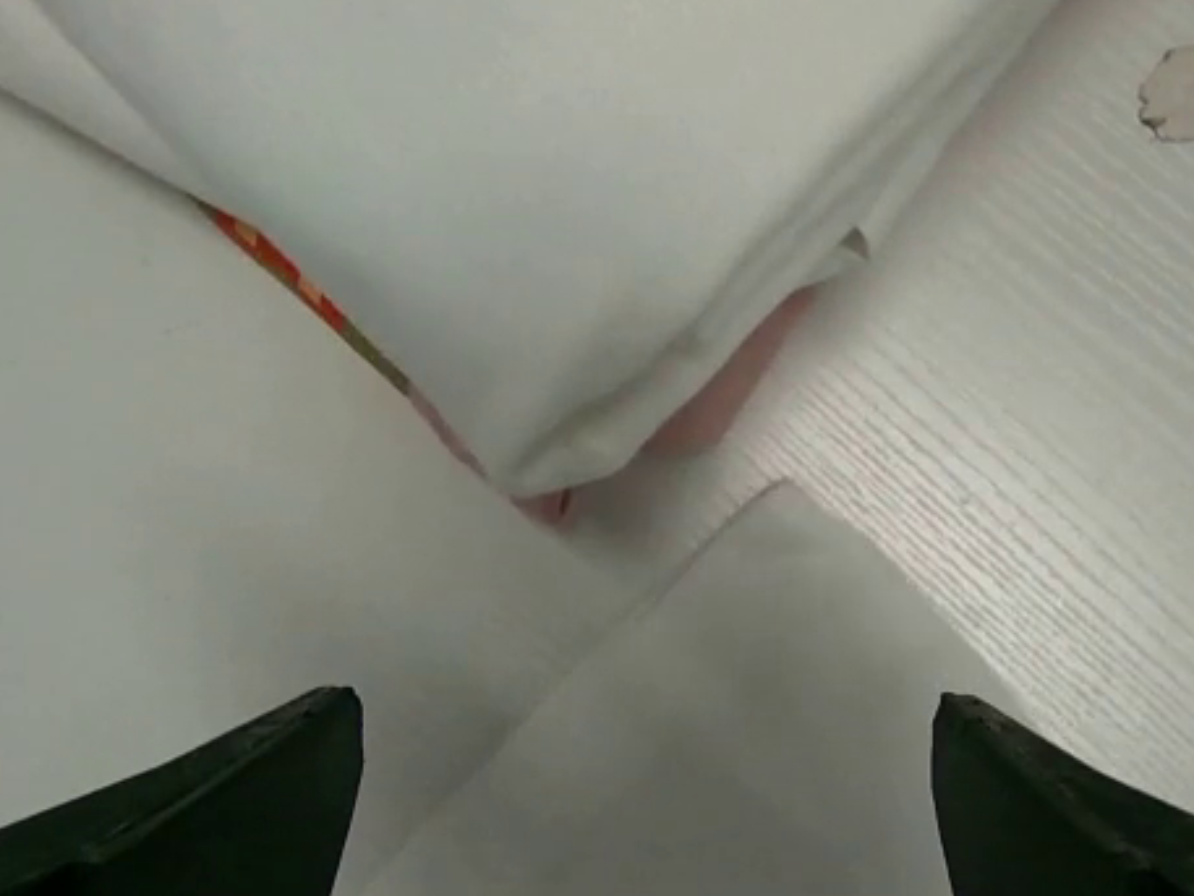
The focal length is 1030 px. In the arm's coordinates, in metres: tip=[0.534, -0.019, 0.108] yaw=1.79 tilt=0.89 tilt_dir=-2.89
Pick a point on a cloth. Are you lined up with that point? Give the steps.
Cloth: pixel (555, 178)
Going straight down, the gripper lands at: (674, 676)
Offset right in the picture ≈ -0.010 m
Offset up in the picture ≈ 0.071 m
Picture right, in the arm's axes = (cos(yaw), sin(yaw)) = (cos(1.79), sin(1.79)) = (-0.217, 0.976)
Picture up, in the arm's axes = (-sin(yaw), cos(yaw)) = (-0.976, -0.217)
Move = offset right × picture right + offset up × picture up = -0.010 × (-0.217, 0.976) + 0.071 × (-0.976, -0.217) = (-0.067, -0.025) m
Target = tip + move = (0.534, -0.019) + (-0.067, -0.025) = (0.467, -0.044) m
Distance to move = √((-0.067)² + (-0.025)²) = 0.072 m
Lined up (within 0.02 m)? 0.072 ≥ 0.02, so no
